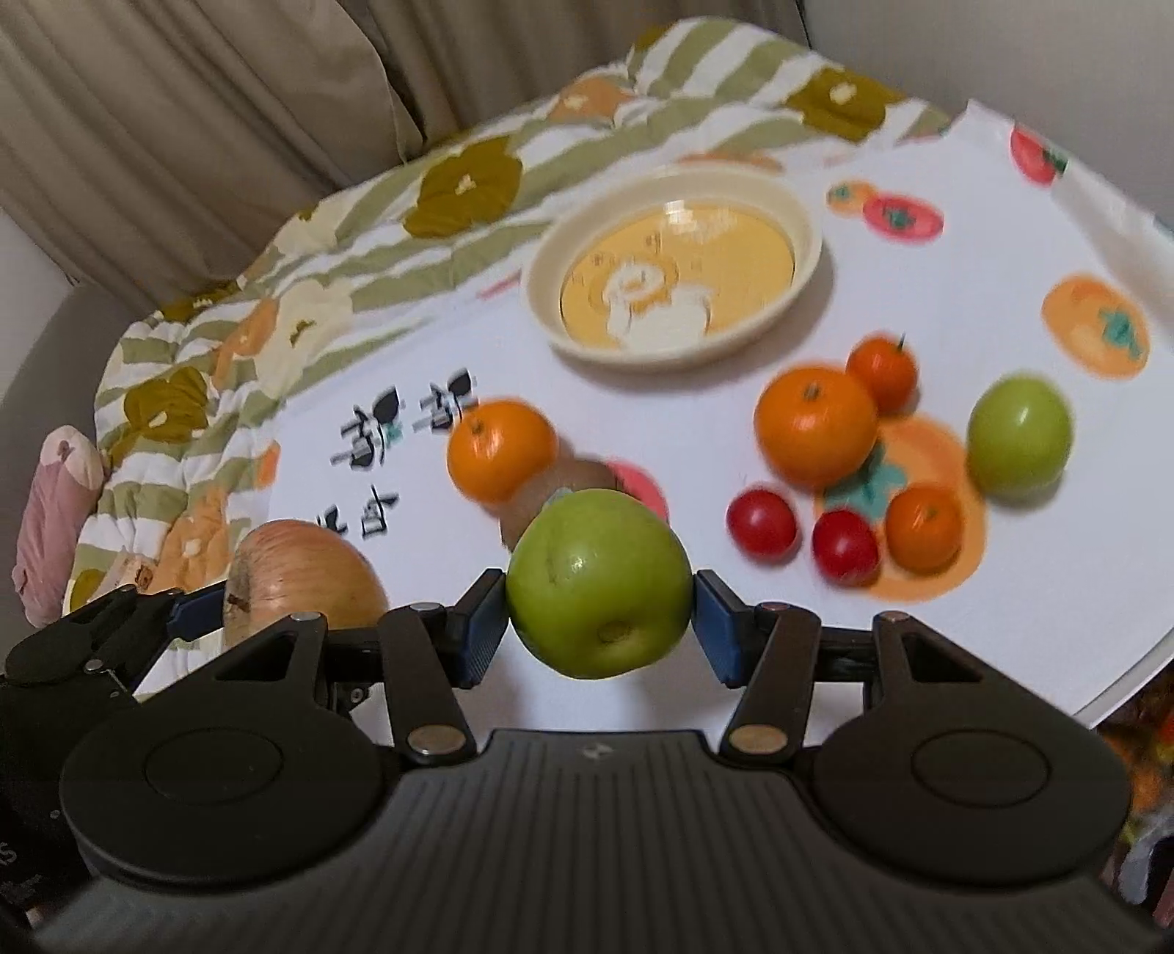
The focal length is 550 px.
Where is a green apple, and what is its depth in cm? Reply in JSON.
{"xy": [601, 577], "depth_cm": 12.0}
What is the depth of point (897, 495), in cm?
21.1
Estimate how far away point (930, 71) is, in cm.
75.5
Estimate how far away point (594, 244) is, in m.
0.401
